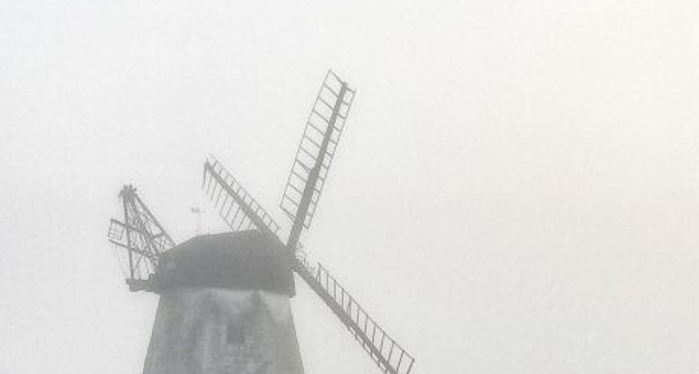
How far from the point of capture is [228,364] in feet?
119

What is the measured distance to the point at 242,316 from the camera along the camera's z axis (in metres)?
36.8

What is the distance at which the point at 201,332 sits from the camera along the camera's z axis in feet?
120

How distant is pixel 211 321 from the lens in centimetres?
3663

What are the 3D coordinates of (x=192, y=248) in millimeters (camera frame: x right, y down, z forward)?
(-5068, 2010, 37454)

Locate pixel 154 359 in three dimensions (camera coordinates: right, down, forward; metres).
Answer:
(-6.31, 5.59, 37.53)

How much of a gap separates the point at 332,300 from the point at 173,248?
214 inches

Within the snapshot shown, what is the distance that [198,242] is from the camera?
37712mm

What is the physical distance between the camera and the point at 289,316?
127 feet

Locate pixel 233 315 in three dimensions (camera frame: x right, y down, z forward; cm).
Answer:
(-367, 407, 3676)

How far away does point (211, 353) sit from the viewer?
36.4 m

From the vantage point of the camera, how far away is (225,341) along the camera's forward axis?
120 feet

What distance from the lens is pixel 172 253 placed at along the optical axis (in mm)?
37856
